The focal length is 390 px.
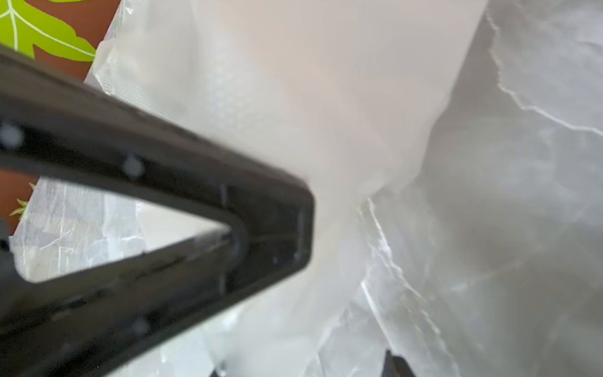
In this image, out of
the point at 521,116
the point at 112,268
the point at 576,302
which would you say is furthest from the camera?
the point at 521,116

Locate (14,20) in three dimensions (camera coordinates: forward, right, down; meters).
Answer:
(0.431, -0.330, -0.181)

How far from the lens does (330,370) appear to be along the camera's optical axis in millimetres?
165

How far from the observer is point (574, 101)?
134 millimetres

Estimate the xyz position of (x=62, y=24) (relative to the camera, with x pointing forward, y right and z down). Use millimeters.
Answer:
(463, -296, -190)

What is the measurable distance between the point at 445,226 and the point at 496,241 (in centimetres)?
1.9

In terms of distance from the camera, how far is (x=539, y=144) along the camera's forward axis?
0.450ft

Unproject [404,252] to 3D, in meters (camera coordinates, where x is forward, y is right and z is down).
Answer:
(0.158, 0.042, 0.023)

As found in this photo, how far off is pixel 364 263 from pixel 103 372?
0.119 m

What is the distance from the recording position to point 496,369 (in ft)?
0.425

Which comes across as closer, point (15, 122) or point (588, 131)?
point (15, 122)

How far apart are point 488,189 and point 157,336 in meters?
0.124

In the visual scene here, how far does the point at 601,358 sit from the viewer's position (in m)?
0.115

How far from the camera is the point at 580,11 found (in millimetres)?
139

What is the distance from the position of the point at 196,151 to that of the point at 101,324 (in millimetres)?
31

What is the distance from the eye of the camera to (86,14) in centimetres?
47.9

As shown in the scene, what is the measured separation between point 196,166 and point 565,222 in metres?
0.123

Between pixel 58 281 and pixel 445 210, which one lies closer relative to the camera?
pixel 58 281

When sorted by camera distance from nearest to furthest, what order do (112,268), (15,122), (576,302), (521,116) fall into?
(15,122) → (112,268) → (576,302) → (521,116)

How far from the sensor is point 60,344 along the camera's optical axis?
0.205ft

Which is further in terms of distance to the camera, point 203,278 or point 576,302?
point 576,302

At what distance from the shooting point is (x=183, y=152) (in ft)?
0.196
